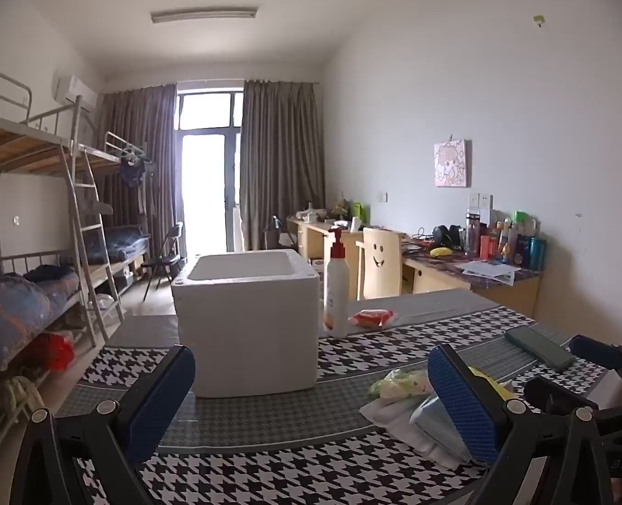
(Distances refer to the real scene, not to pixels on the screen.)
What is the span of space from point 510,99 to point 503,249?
2.326 ft

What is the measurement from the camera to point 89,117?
7.477 feet

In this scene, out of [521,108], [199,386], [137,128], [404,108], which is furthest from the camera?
[137,128]

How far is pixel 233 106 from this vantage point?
10.453ft

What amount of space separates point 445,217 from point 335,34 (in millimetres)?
2440

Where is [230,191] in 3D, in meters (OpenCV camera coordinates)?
(-1.006, -0.771, 3.381)

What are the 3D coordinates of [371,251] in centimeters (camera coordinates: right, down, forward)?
(28.7, -0.4, 132.1)

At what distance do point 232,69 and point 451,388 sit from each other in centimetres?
388.5

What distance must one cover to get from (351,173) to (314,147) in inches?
37.85

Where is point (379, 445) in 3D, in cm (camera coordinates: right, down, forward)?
(6.6, 18.2, 21.5)

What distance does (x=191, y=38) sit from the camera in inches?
86.86

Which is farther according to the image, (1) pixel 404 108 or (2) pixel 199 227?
(2) pixel 199 227

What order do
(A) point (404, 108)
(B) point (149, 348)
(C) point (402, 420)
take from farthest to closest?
1. (A) point (404, 108)
2. (B) point (149, 348)
3. (C) point (402, 420)

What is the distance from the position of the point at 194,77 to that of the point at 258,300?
3708 mm

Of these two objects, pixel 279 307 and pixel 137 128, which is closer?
pixel 279 307

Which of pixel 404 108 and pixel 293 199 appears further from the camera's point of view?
pixel 293 199

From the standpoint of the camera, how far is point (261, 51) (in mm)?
2731

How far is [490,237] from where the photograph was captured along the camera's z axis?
1035 millimetres

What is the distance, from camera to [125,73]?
8.225 feet

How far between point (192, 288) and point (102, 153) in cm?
209.1

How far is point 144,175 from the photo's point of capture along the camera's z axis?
8.597 ft

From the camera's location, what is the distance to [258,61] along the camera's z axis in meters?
2.990

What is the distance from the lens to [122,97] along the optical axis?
2577mm
